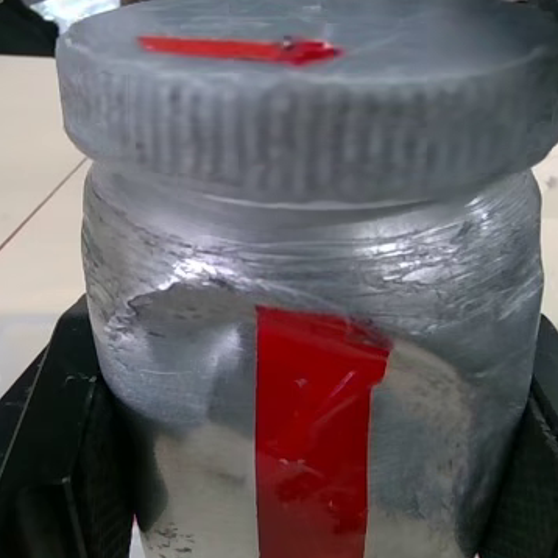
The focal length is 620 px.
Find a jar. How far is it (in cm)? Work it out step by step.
Location: (315, 418)
Opposite edges: (89, 303), (538, 303)
Size in pixels = 538 - 89 = 449 px
Actual size: about 4.6 cm
Distance from the camera = focal length * actual size / size in pixels = 620 * 4.6 / 449 = 6.4 cm
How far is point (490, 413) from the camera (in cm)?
6.2
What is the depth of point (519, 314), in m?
0.061
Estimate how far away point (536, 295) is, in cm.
6.4
